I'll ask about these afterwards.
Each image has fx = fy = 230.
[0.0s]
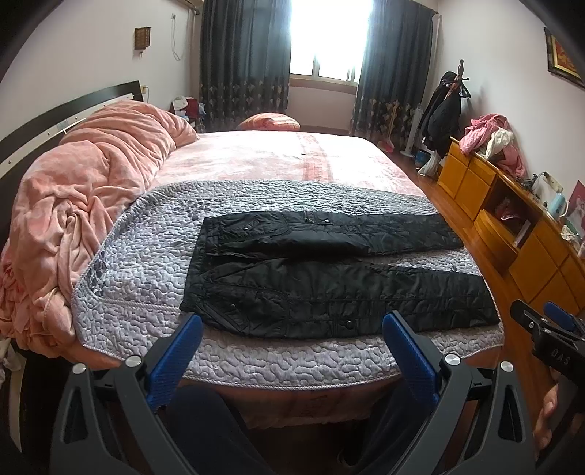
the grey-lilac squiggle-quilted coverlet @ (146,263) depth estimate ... 54 cm
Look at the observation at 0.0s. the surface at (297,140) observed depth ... 145 cm
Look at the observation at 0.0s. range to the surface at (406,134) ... 311 cm
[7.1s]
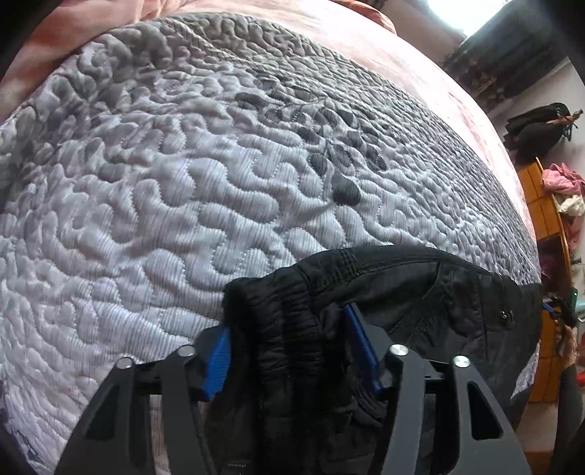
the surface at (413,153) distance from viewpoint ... 20 cm
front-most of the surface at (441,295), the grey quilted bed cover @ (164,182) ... the grey quilted bed cover @ (164,182)
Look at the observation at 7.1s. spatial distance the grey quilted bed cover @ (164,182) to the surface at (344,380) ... 15 cm
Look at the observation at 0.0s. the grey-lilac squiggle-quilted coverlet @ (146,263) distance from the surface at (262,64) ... 315 cm
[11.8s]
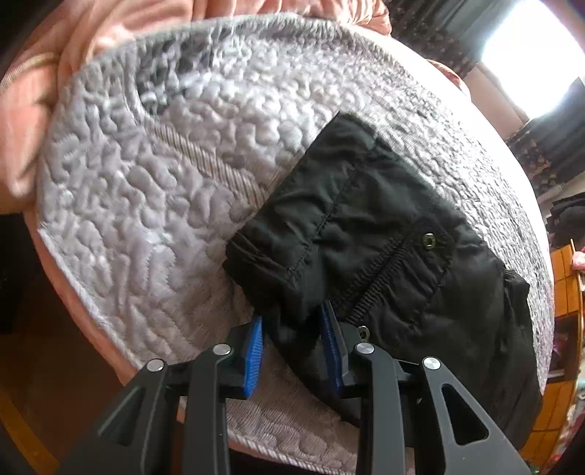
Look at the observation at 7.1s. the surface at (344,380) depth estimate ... 11 cm
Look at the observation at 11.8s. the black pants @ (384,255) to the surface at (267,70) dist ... 25 cm
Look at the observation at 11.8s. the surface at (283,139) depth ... 17 cm
